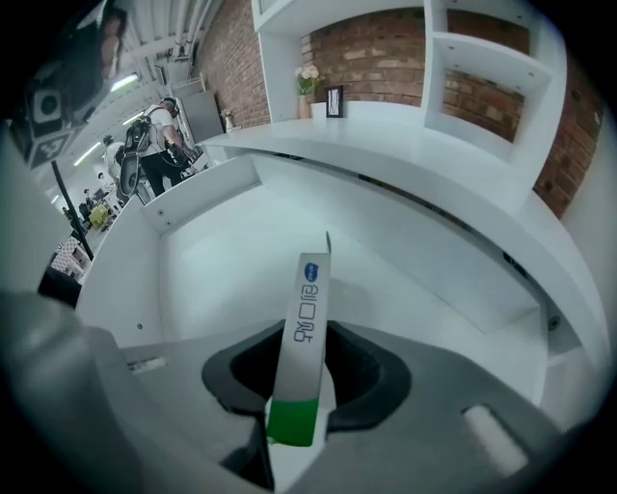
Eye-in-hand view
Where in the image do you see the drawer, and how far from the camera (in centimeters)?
column 188, row 217, 28.4 cm
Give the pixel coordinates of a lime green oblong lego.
not in view
